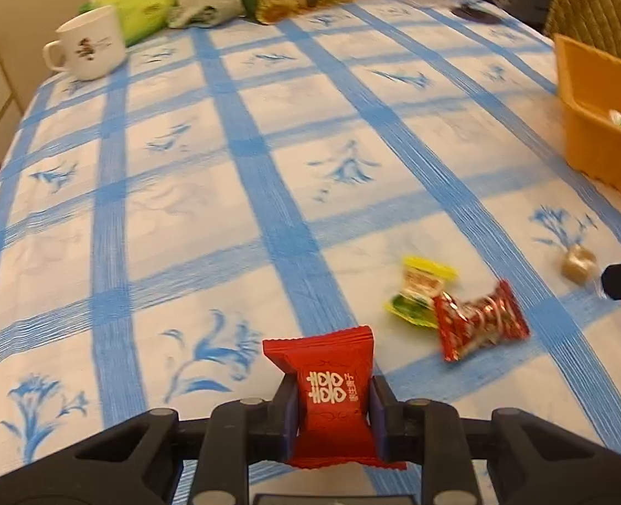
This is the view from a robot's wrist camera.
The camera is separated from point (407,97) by 361 millimeters.
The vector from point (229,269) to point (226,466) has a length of 177 millimeters.
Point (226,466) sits 70 millimeters from the camera.
